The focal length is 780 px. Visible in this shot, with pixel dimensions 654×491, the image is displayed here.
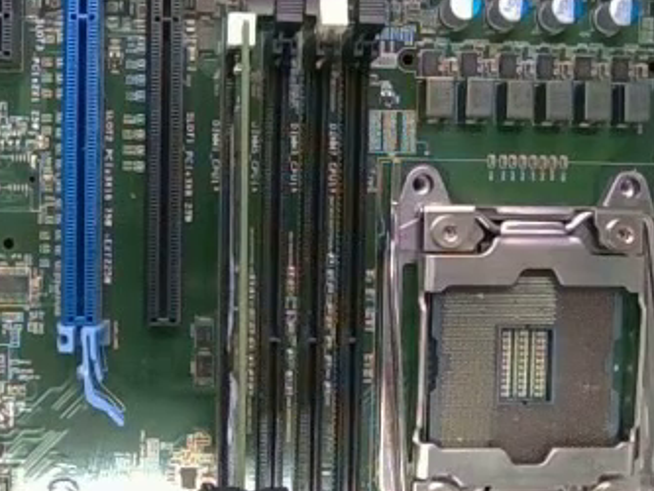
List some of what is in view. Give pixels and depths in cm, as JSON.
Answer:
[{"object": "pale strip", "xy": [242, 262], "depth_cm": 20.0}, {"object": "motherboard", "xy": [20, 213], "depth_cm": 19.1}, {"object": "empty processor socket", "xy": [531, 362], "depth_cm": 21.3}]

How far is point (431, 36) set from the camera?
21.0 cm

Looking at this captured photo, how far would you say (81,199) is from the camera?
0.188m

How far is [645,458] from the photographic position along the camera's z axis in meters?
0.219

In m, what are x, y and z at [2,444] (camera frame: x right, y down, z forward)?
(-0.084, 0.052, 0.190)

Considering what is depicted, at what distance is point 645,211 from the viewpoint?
22.1 cm

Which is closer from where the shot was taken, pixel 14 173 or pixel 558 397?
pixel 14 173

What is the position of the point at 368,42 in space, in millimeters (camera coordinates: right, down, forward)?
(9, -49, 192)

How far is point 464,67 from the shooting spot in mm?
212

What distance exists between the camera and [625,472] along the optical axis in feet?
0.711

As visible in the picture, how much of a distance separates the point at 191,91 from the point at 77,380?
0.081m

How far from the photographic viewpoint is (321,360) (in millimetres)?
204

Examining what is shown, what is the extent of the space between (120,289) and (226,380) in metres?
0.036

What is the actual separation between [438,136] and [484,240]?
1.17 inches

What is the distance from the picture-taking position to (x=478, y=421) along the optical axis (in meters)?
0.210

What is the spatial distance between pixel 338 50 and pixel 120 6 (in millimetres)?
57
